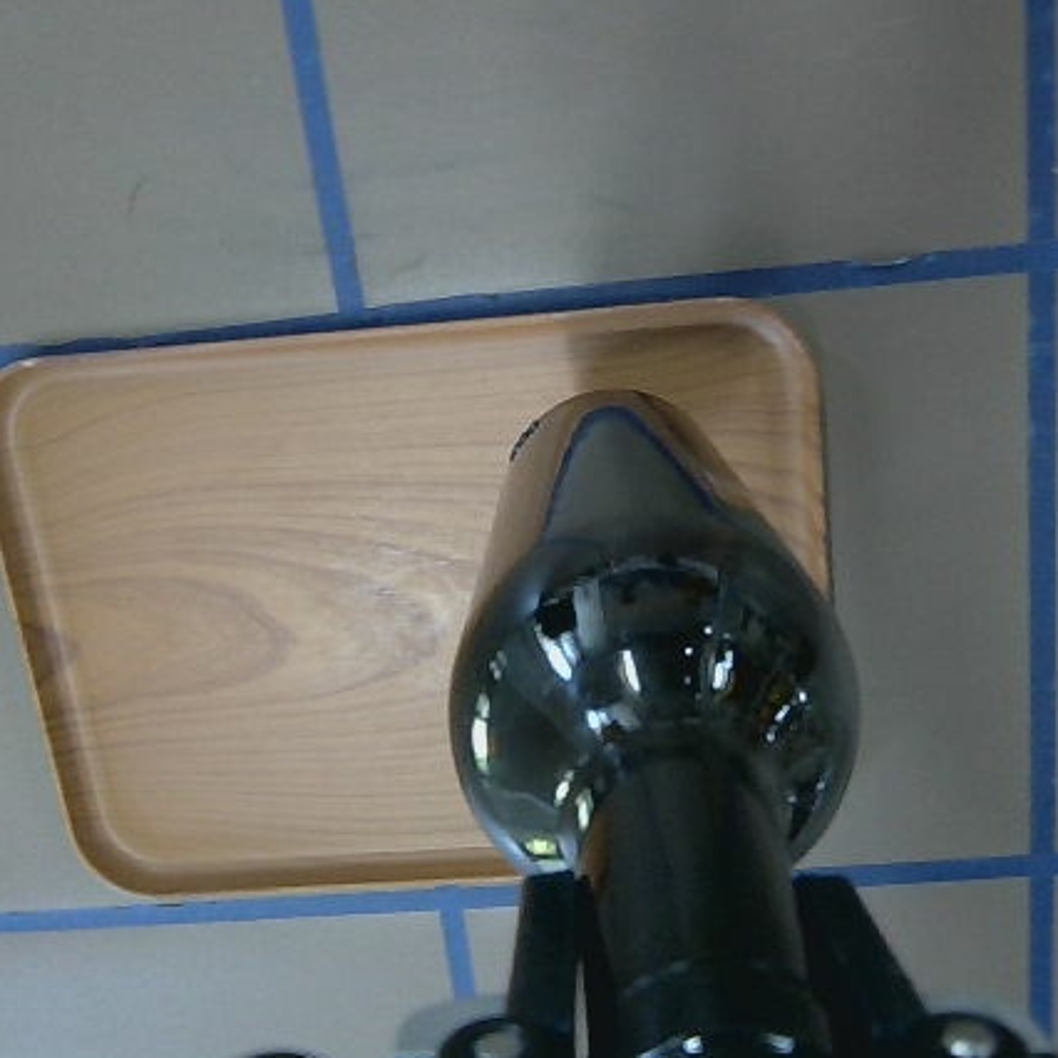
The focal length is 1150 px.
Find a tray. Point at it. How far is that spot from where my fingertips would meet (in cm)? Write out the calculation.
Where the fingertips would meet: pixel (689, 949), depth ≈ 16.0 cm
Tray: pixel (242, 525), depth ≈ 43.7 cm
Forward = object depth - fingertip depth = 43.7 - 16.0 = 27.7 cm
Right of the fingertips ≈ -14.8 cm
Down from the fingertips ≈ -6.2 cm
Total distance = sqrt(forward^2 + right^2 + down^2) = sqrt(27.7^2 + (-14.8)^2 + (-6.2)^2) = 32.0 cm
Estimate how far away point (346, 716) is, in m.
0.457
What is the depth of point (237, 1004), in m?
0.502
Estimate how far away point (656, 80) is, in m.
0.387
